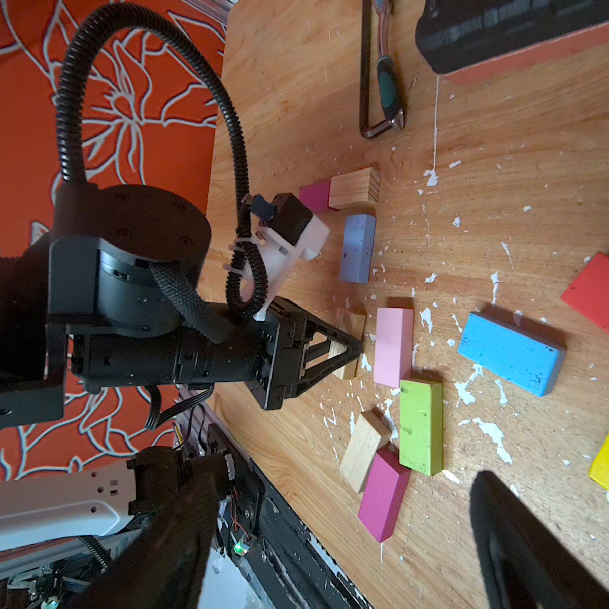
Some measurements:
Before I do anything, I need to know how wide the pink block located at (387, 483) is. Round it.
3 cm.
Work out how long the pink block located at (387, 483) is.
(A) 7 cm (B) 4 cm
(A) 7 cm
Range to the pink block located at (387, 483)?
(A) 19 cm (B) 40 cm (C) 27 cm
(C) 27 cm
